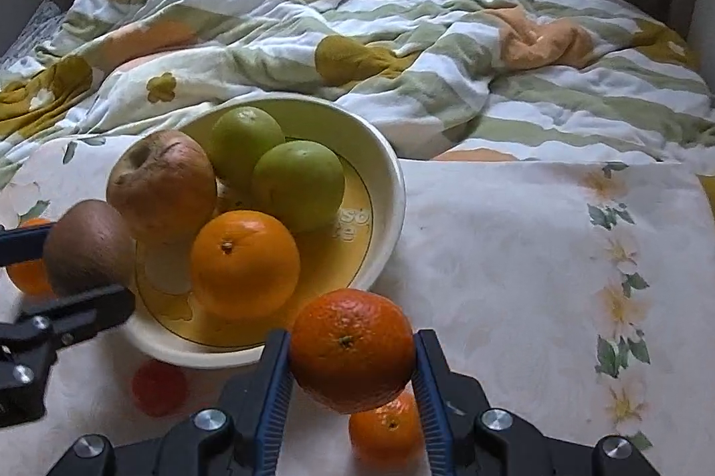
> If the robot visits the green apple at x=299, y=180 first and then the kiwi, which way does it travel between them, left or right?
left
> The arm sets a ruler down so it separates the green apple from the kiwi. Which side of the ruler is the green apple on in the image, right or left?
right
